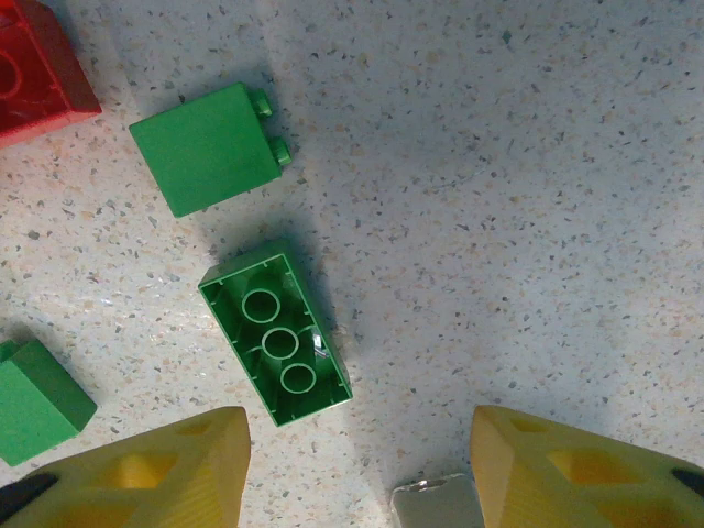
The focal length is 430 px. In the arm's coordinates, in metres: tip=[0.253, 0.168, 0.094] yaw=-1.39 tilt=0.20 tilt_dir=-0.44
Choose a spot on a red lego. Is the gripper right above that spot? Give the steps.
Red lego: at (47, 96)
Spot straight below the gripper: (333, 295)
Error right in the image ≈ -0.081 m
Error up in the image ≈ 0.074 m
Image right, in the arm's axes = (cos(yaw), sin(yaw)) = (cos(-1.39), sin(-1.39)) = (0.180, -0.984)
Image up, in the arm's axes = (-sin(yaw), cos(yaw)) = (0.984, 0.180)
Move = error right * image right + error up * image up = -0.081 * (0.180, -0.984) + 0.074 * (0.984, 0.180) = (0.058, 0.093) m
New position = tip + move = (0.253, 0.168) + (0.058, 0.093) = (0.311, 0.261) m
Length of the move = sqrt(0.058^2 + 0.093^2) = 0.110 m
Lined up (within 0.02 m)? 0.110 >= 0.02, so no
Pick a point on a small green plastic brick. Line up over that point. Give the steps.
Small green plastic brick: at (265, 310)
Spot straight below the gripper: (333, 295)
Error right in the image ≈ -0.025 m
Error up in the image ≈ 0.003 m
Image right, in the arm's axes = (cos(yaw), sin(yaw)) = (cos(-1.39), sin(-1.39)) = (0.180, -0.984)
Image up, in the arm's axes = (-sin(yaw), cos(yaw)) = (0.984, 0.180)
Move = error right * image right + error up * image up = -0.025 * (0.180, -0.984) + 0.003 * (0.984, 0.180) = (-0.002, 0.025) m
New position = tip + move = (0.253, 0.168) + (-0.002, 0.025) = (0.251, 0.193) m
Length of the move = sqrt((-0.002)^2 + 0.025^2) = 0.025 m
Already lined up (within 0.02 m)? 0.025 >= 0.02, so no
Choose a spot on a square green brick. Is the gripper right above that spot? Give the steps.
Square green brick: at (206, 149)
Spot straight below the gripper: (333, 295)
Error right in the image ≈ -0.040 m
Error up in the image ≈ 0.058 m
Image right, in the arm's axes = (cos(yaw), sin(yaw)) = (cos(-1.39), sin(-1.39)) = (0.180, -0.984)
Image up, in the arm's axes = (-sin(yaw), cos(yaw)) = (0.984, 0.180)
Move = error right * image right + error up * image up = -0.040 * (0.180, -0.984) + 0.058 * (0.984, 0.180) = (0.050, 0.050) m
New position = tip + move = (0.253, 0.168) + (0.050, 0.050) = (0.303, 0.218) m
Length of the move = sqrt(0.050^2 + 0.050^2) = 0.071 m
Lined up (within 0.02 m)? 0.071 >= 0.02, so no
